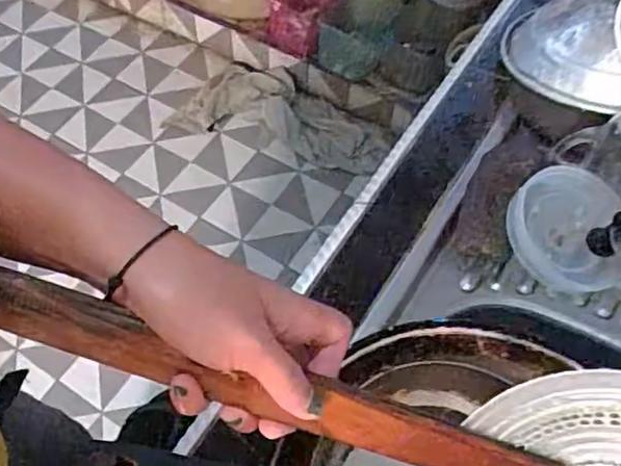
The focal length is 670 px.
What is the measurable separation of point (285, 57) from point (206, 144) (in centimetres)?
33.9

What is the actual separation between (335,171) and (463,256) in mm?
1126

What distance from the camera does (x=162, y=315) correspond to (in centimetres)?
30.4

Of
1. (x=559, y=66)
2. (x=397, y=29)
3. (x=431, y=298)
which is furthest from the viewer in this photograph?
(x=397, y=29)

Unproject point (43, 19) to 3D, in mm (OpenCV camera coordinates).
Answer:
(-905, -725, 2208)

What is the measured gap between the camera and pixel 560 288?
2.064 feet

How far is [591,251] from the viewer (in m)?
0.644

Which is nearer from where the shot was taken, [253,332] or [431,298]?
[253,332]

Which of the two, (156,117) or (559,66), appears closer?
(559,66)

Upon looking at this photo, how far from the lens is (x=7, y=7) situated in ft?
7.239

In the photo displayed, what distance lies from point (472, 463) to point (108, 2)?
7.292 feet

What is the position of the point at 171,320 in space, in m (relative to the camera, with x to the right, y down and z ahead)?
(-0.064, 0.041, 0.304)

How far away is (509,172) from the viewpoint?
0.675m

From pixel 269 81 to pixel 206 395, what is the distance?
1.700 meters

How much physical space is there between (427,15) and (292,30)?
1.247ft

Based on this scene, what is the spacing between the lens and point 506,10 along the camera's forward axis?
832 mm

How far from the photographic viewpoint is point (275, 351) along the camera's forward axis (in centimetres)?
31.5

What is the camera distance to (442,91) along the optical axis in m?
0.791

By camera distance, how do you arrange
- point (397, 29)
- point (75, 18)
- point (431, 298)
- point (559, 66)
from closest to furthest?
1. point (431, 298)
2. point (559, 66)
3. point (397, 29)
4. point (75, 18)

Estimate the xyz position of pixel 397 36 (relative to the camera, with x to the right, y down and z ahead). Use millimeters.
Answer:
(217, -497, 1752)

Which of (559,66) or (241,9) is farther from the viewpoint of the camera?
(241,9)

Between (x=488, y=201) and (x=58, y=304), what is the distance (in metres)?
0.468

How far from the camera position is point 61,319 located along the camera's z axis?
31.0cm
